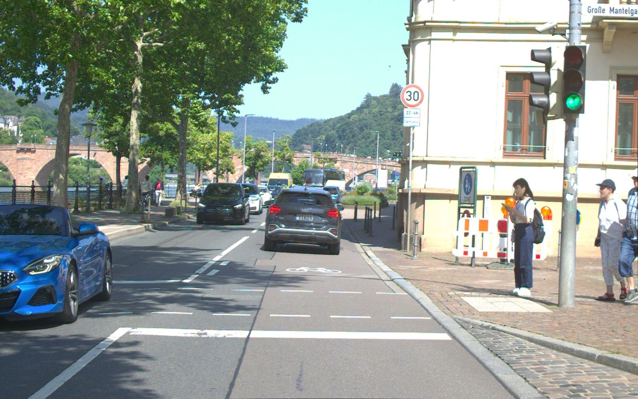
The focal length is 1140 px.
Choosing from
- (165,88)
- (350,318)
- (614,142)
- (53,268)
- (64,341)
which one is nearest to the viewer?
(64,341)

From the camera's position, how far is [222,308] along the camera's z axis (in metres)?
14.0

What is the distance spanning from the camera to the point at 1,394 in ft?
27.0

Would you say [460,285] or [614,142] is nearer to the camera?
[460,285]

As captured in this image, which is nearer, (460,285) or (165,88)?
(460,285)

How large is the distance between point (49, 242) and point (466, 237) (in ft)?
43.3

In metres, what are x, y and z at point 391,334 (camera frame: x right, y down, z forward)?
(0.78, 1.43, 11.86)

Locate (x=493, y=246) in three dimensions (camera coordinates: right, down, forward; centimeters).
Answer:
(437, 125, 2819)

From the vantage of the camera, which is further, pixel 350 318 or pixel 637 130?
pixel 637 130

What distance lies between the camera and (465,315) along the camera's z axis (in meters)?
13.7

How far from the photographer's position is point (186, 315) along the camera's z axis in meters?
13.1

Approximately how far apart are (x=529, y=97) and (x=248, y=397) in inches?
830

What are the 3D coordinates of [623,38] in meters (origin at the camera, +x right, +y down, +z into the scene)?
(7.35, -3.73, 27.33)

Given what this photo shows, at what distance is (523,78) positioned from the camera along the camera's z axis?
28.3 metres

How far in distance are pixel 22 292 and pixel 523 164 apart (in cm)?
1832

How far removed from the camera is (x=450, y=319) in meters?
13.2

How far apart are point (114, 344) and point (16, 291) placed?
1639mm

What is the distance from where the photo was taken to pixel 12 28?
3306 centimetres

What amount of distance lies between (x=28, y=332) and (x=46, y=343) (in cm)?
96

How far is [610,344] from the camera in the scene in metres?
10.5

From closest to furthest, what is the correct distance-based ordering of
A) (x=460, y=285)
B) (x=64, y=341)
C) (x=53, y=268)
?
(x=64, y=341) → (x=53, y=268) → (x=460, y=285)

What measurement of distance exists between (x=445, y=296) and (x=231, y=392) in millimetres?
7632

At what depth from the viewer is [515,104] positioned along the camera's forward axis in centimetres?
2816
